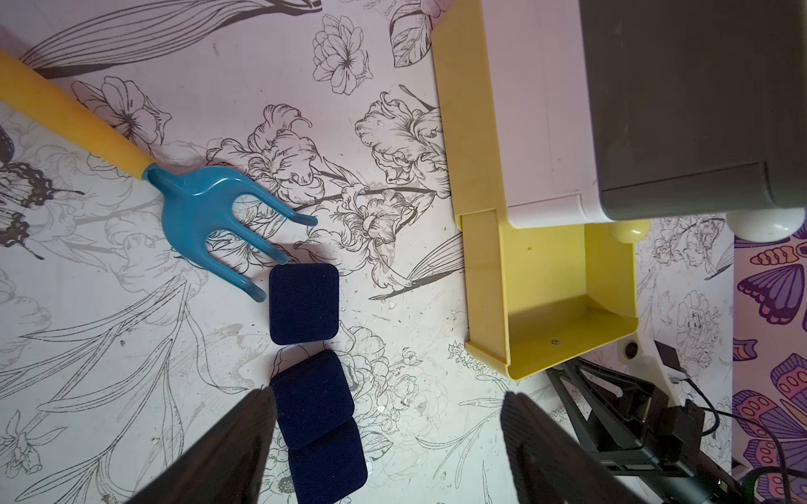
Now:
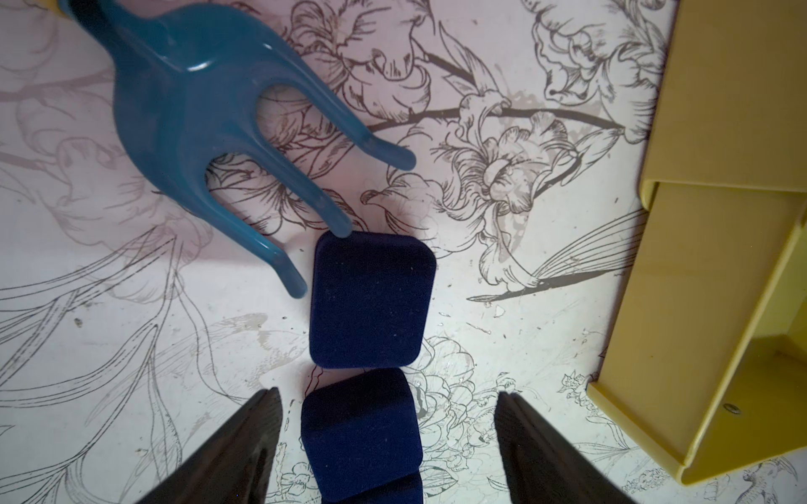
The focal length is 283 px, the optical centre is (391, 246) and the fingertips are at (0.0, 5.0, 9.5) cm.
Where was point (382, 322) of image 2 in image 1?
[312, 310]
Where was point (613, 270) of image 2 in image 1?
[457, 270]
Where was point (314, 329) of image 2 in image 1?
[271, 322]
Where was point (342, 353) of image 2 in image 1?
[289, 332]
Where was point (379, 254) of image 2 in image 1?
[305, 271]
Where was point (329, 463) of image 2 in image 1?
[289, 414]
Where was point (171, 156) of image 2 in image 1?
[187, 236]
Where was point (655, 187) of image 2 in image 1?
[460, 218]
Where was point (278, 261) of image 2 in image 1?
[247, 286]
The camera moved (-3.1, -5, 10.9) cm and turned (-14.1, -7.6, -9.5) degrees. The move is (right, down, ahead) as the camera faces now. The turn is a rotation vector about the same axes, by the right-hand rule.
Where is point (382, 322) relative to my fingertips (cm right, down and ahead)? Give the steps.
Match in image 1: (312, 310)
Lens distortion: small
With the camera's turn undone = (312, 310) rotated by (14.1, 7.6, 9.5) degrees = (349, 229)
Disparity in y = 229 − 322 = -93 px
Pixels from centre = 229 − 246 = -17 px
Depth = (focal length × move down − pixels from centre × move ahead) / disparity = (283 × (-5) − (-17) × 10.9) / (-93) = (-1415 − (-185.3)) / (-93) = -1229.7 / (-93) = 13.2 cm
Right of the camera ≈ -0.4 cm
Down from the camera ≈ 3.3 cm
Offset = (right, down, depth) − fingertips = (-0.4, 3.3, 13.2) − (0.0, 5.0, 9.5) = (-0.4, -1.7, 3.7) cm
Between the fingers? no
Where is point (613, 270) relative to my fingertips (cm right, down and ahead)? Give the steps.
Match in image 1: (457, 270)
Lens distortion: small
With the camera's turn undone = (457, 270) rotated by (14.1, 7.6, 9.5) degrees = (499, 214)
Disparity in x = 499 − 613 = -114 px
Pixels from centre = 499 − 391 = 108 px
Depth = (focal length × move right − pixels from centre × move ahead) / disparity = (283 × (-3.1) − 108 × 10.9) / (-114) = (-877.3 − 1177.2) / (-114) = -2054.5 / (-114) = 18.0 cm
Right of the camera ≈ 14.2 cm
Down from the camera ≈ 1.4 cm
Offset = (right, down, depth) − fingertips = (14.2, 1.4, 18.0) − (0.0, 5.0, 9.5) = (14.2, -3.6, 8.5) cm
Between the fingers? no
